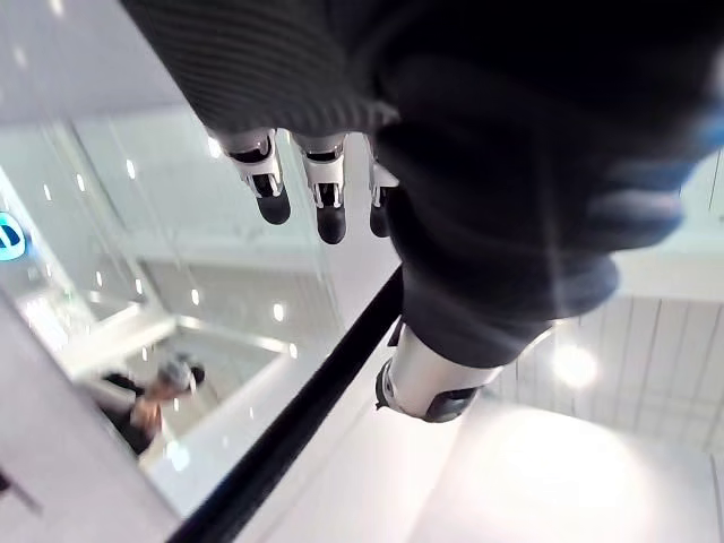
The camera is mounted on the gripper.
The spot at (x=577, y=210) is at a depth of 4.4 cm.
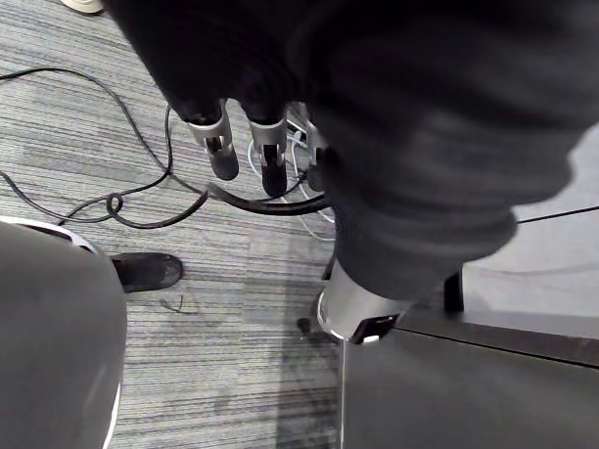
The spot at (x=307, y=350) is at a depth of 63.4 cm.
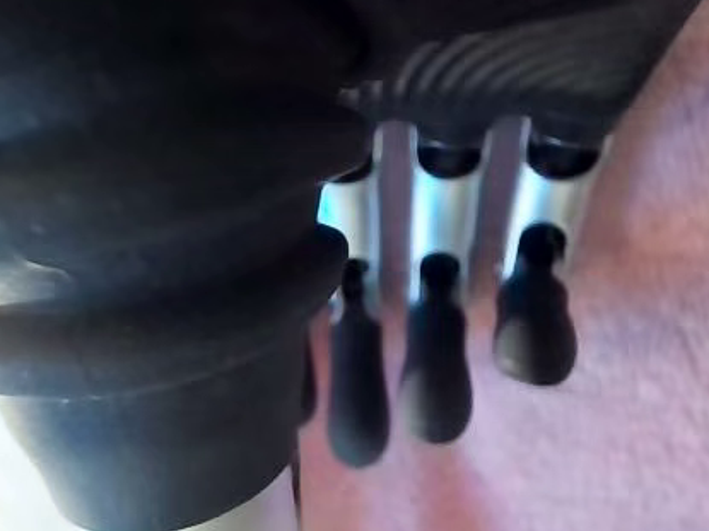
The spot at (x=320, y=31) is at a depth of 5.5 cm.
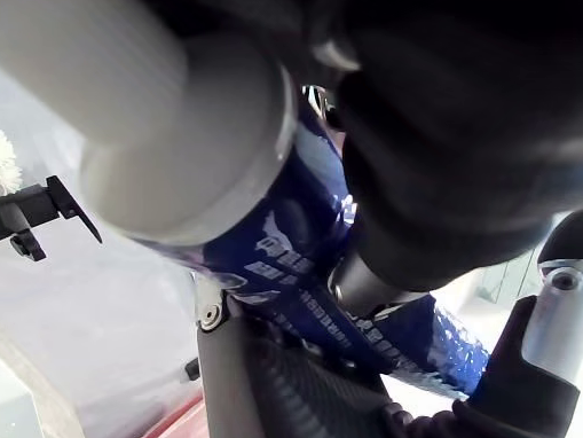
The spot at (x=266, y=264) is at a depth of 8.9 cm.
